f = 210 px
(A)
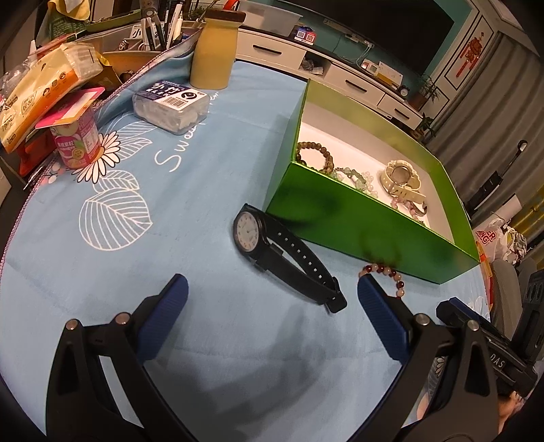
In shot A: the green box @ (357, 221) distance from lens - 6 inches.
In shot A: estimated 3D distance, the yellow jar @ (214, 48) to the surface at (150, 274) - 12 inches.
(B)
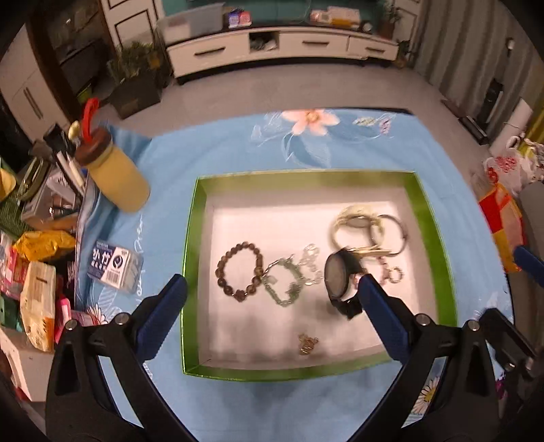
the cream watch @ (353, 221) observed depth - 10 inches.
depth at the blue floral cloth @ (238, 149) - 13 inches.
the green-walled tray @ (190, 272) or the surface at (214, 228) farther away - The surface at (214, 228).
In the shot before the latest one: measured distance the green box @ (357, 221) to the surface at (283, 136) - 7 inches.
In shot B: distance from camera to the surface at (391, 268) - 9 inches.
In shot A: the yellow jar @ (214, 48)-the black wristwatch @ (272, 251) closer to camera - The black wristwatch.
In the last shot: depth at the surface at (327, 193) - 10 inches.
